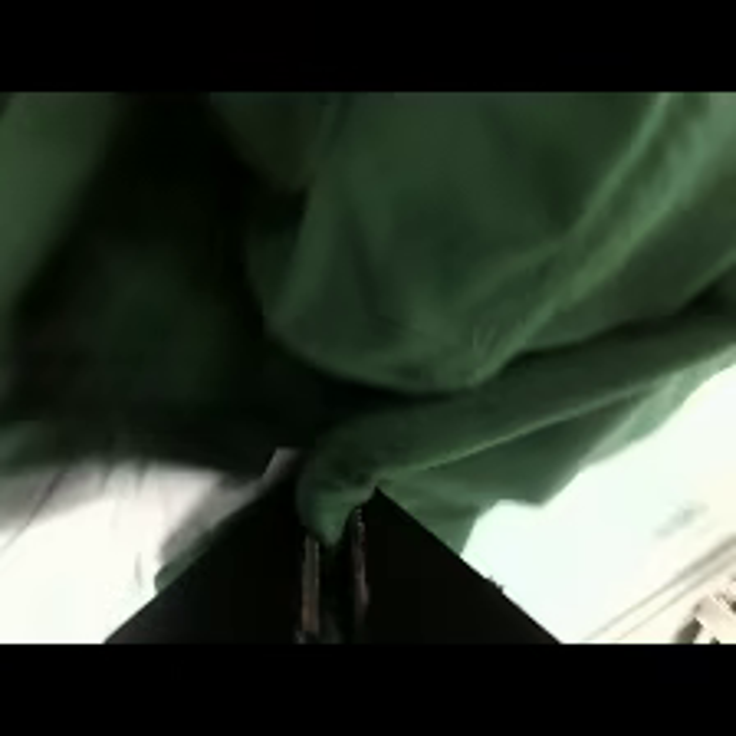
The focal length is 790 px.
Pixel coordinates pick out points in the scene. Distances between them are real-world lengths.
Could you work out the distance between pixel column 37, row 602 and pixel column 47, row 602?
approx. 0.2 cm
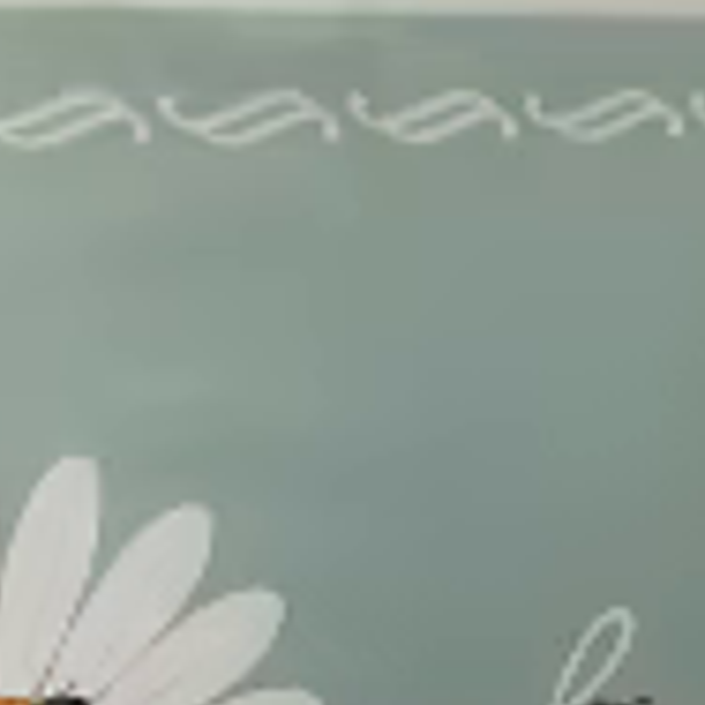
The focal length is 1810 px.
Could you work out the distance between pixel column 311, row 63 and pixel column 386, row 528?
approx. 8.3 cm
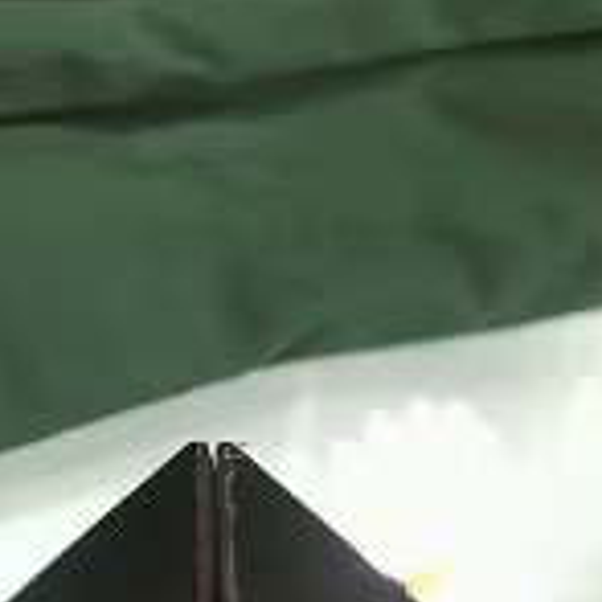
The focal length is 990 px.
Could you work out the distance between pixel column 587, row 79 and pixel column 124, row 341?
approx. 22.2 cm
